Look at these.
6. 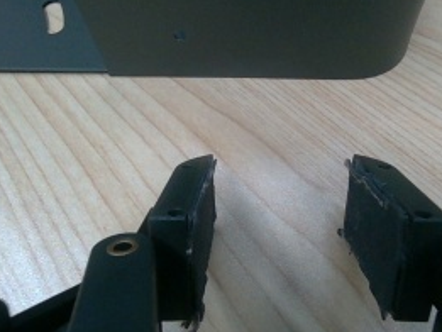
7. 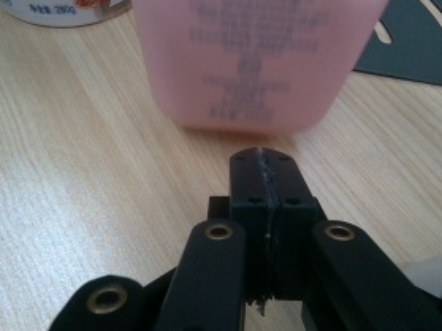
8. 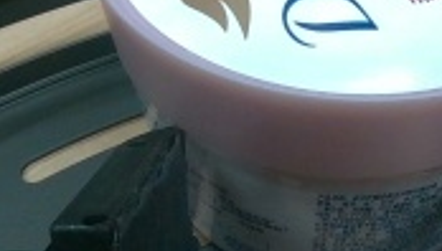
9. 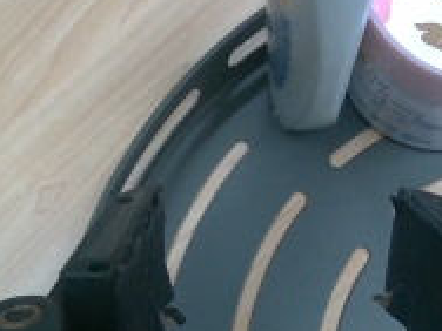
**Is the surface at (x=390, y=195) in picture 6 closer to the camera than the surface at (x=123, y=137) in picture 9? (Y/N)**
Y.

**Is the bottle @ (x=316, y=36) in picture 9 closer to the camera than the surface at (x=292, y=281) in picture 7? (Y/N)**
N.

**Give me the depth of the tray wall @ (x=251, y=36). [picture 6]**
0.127 meters.

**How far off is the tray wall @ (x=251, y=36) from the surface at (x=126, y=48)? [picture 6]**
0.046 meters.

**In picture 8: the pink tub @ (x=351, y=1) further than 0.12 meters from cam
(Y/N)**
N.

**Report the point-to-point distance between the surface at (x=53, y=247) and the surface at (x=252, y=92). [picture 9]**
0.130 meters.

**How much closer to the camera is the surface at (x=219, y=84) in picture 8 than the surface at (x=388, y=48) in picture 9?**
0.112 meters.

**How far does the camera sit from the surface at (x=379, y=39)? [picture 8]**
0.085 meters.

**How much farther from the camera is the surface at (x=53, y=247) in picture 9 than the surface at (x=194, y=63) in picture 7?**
0.159 meters.

